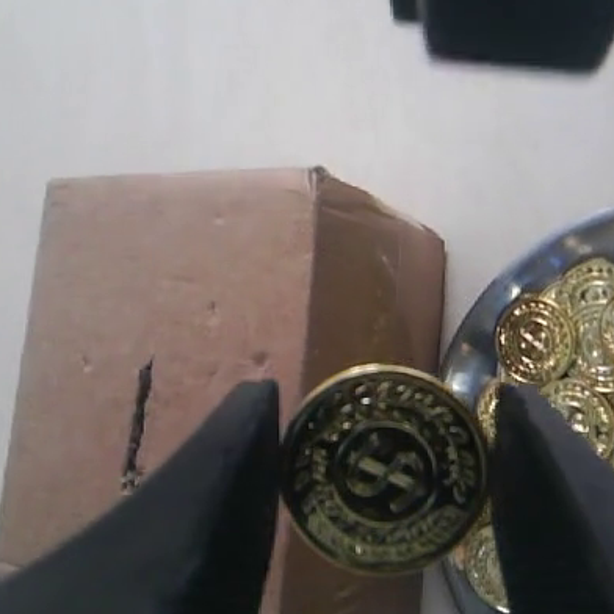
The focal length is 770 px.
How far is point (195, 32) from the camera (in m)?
0.445
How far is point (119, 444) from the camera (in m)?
0.275
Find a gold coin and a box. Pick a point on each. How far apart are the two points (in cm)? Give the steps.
Gold coin: pixel (386, 469), depth ≈ 11.1 cm
Box: pixel (171, 317), depth ≈ 27.5 cm
Offset in the image plane ≈ 7.7 cm
Depth offset = 27.5 − 11.1 = 16.4 cm
Distance = √(offset in the image plane² + depth offset²) = √(7.7² + 16.4²) = 18.1 cm
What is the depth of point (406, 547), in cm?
11.2
